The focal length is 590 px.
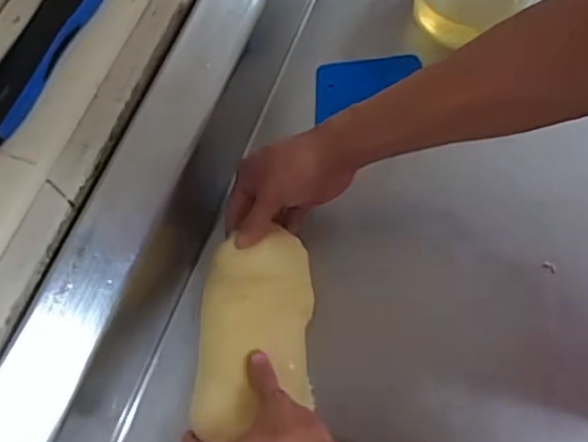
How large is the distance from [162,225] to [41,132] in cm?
13.9

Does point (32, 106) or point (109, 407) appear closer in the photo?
point (32, 106)

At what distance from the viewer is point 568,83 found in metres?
0.38

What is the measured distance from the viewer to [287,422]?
0.42 meters

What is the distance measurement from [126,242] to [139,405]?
0.474 feet

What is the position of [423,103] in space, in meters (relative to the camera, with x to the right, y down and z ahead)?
(0.095, -0.086, 0.427)

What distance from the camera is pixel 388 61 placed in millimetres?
625

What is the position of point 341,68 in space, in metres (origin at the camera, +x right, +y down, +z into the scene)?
(0.051, -0.164, 0.626)

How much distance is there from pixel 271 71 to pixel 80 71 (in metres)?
0.27

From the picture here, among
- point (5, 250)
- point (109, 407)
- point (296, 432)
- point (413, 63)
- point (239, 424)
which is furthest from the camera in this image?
point (413, 63)

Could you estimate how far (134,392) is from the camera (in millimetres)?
523

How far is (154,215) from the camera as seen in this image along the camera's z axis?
49.1 centimetres

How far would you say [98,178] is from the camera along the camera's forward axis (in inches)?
17.10

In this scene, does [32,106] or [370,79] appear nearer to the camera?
[32,106]

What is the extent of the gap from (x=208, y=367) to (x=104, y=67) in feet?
0.82

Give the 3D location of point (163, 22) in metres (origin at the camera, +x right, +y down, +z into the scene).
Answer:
(-0.102, -0.155, 0.456)

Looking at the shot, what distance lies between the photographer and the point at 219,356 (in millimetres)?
498

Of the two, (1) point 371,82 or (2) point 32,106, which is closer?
(2) point 32,106

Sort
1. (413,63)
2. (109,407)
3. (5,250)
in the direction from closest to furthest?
(5,250) → (109,407) → (413,63)

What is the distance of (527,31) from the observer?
37.9cm

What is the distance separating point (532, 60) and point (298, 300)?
25.8cm

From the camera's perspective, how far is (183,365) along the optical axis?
544mm

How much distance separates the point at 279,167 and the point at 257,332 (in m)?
0.14
